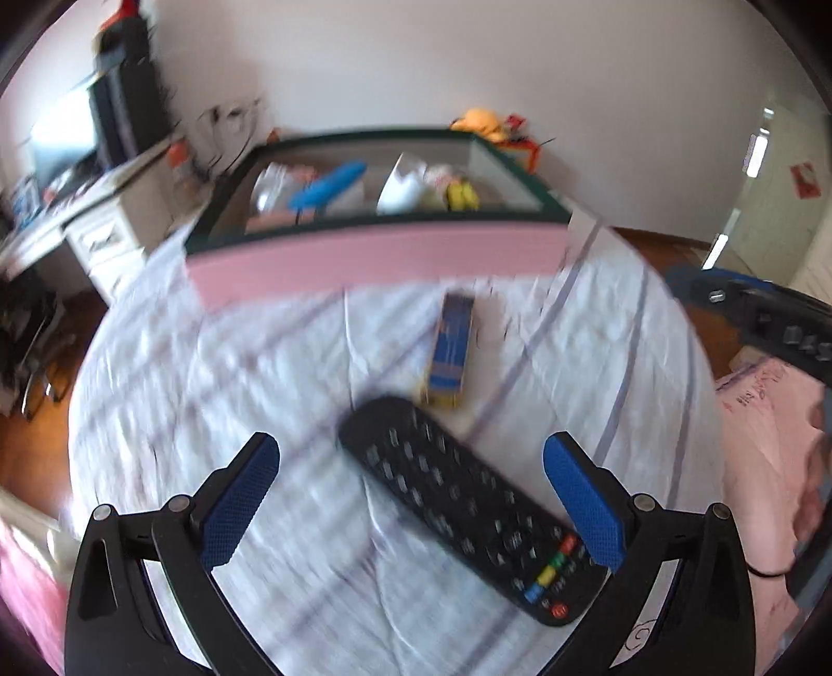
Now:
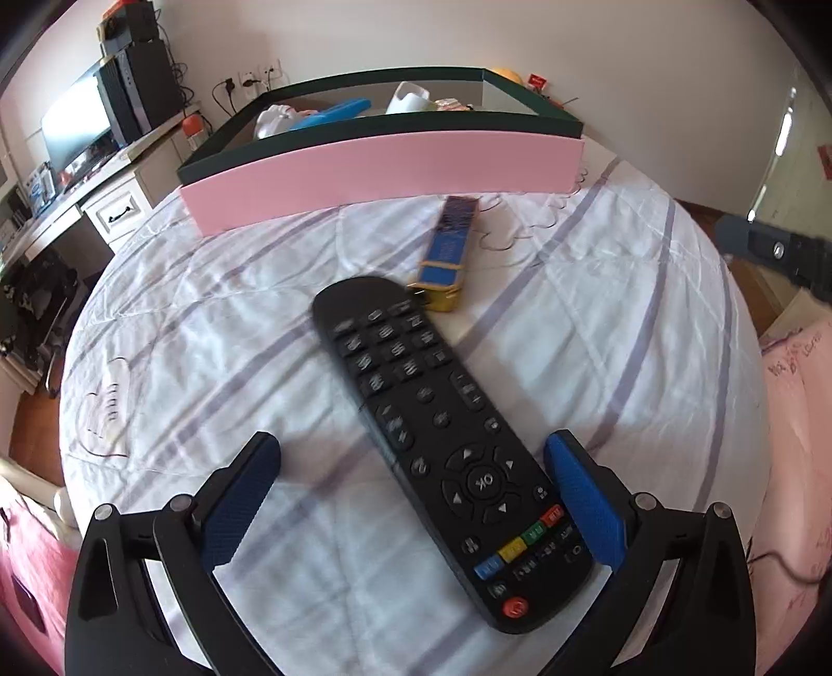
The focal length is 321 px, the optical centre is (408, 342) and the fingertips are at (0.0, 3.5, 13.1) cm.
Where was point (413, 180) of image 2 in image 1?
[413, 270]
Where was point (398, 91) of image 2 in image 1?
[396, 170]
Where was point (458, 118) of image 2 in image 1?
[456, 221]
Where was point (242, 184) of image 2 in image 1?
[249, 267]
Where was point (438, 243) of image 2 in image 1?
[441, 348]
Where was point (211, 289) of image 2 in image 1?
[228, 375]
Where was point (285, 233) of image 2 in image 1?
[295, 319]
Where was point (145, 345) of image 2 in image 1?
[165, 425]
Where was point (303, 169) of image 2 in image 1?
[309, 258]
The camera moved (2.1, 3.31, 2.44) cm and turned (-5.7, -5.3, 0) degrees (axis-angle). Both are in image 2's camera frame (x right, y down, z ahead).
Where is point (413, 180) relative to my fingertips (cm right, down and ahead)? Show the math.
Match in image 1: (413, 270)
Lens distortion: too large to triangulate
Estimated depth: about 19.0 cm
Right of the camera: about 0.3 cm
Down from the camera: about -10.6 cm
From the fingertips = (right, down, depth) - fingertips = (0.3, -10.6, 19.0) - (0.0, 3.5, 13.1) = (0.3, -14.1, 5.9) cm
Between the fingers? no
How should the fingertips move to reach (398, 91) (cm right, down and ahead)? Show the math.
Match in image 1: (396, 170)
Lens distortion: too large to triangulate
Estimated depth: about 20.3 cm
Right of the camera: about -0.8 cm
Down from the camera: about -20.5 cm
From the fingertips = (right, down, depth) - fingertips = (-0.8, -20.5, 20.3) - (0.0, 3.5, 13.1) = (-0.8, -24.0, 7.2) cm
Between the fingers? no
